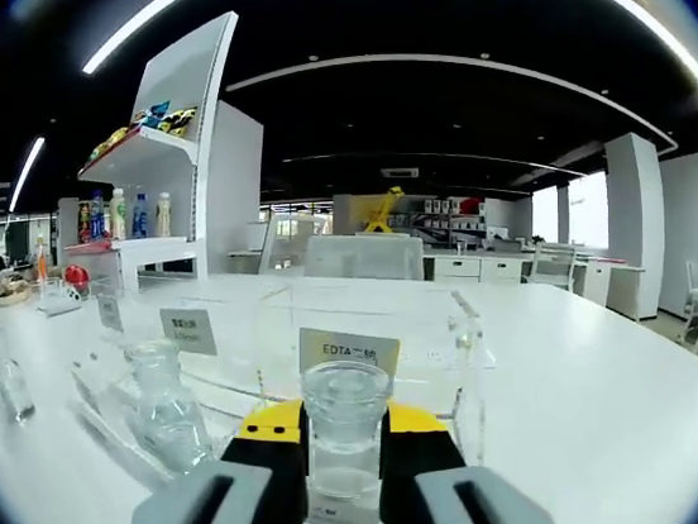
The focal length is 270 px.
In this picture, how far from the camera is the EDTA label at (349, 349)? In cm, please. Approximately 12.3 cm.
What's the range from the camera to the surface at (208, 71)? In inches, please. Its depth is about 32.4 in.
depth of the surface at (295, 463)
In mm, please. That's 60 mm.
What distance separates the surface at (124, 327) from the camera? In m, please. I'd estimate 0.166 m.
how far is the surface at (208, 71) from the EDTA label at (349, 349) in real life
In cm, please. ~128.2 cm
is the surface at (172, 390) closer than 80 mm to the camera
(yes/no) No
